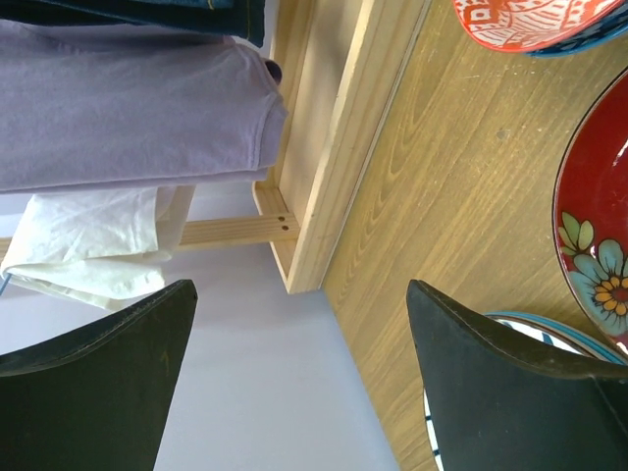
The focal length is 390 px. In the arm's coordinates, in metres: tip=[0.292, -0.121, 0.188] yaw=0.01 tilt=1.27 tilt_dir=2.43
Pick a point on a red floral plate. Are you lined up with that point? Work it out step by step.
Red floral plate: pixel (599, 245)
Going straight down, the gripper lands at: (550, 255)
Offset right in the image ≈ 0.019 m
Offset up in the image ≈ 0.008 m
Image right, in the arm's axes = (cos(yaw), sin(yaw)) = (cos(0.01), sin(0.01)) = (1.000, 0.010)
Image up, in the arm's axes = (-sin(yaw), cos(yaw)) = (-0.010, 1.000)
Move = offset right × image right + offset up × image up = 0.019 × (1.000, 0.010) + 0.008 × (-0.010, 1.000) = (0.019, 0.008) m
New position = tip + move = (0.292, -0.121) + (0.019, 0.008) = (0.311, -0.113) m
Distance to move = √(0.019² + 0.008²) = 0.021 m
Lined up (within 0.02 m)? 0.021 ≥ 0.02, so no
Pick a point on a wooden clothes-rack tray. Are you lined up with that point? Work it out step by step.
Wooden clothes-rack tray: pixel (334, 147)
Going straight down, the gripper lands at: (550, 255)
Offset right in the image ≈ -0.228 m
Offset up in the image ≈ 0.065 m
Image right, in the arm's axes = (cos(yaw), sin(yaw)) = (cos(0.01), sin(0.01)) = (1.000, 0.010)
Image up, in the arm's axes = (-sin(yaw), cos(yaw)) = (-0.010, 1.000)
Move = offset right × image right + offset up × image up = -0.228 × (1.000, 0.010) + 0.065 × (-0.010, 1.000) = (-0.229, 0.063) m
New position = tip + move = (0.292, -0.121) + (-0.229, 0.063) = (0.063, -0.058) m
Distance to move = √((-0.229)² + 0.063²) = 0.238 m
Lined up (within 0.02 m)? 0.238 ≥ 0.02, so no
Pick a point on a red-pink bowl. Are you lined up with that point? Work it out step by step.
Red-pink bowl: pixel (530, 20)
Going straight down, the gripper lands at: (550, 255)
Offset right in the image ≈ -0.007 m
Offset up in the image ≈ 0.114 m
Image right, in the arm's axes = (cos(yaw), sin(yaw)) = (cos(0.01), sin(0.01)) = (1.000, 0.010)
Image up, in the arm's axes = (-sin(yaw), cos(yaw)) = (-0.010, 1.000)
Move = offset right × image right + offset up × image up = -0.007 × (1.000, 0.010) + 0.114 × (-0.010, 1.000) = (-0.008, 0.114) m
New position = tip + move = (0.292, -0.121) + (-0.008, 0.114) = (0.284, -0.007) m
Distance to move = √((-0.008)² + 0.114²) = 0.114 m
Lined up (within 0.02 m)? 0.114 ≥ 0.02, so no
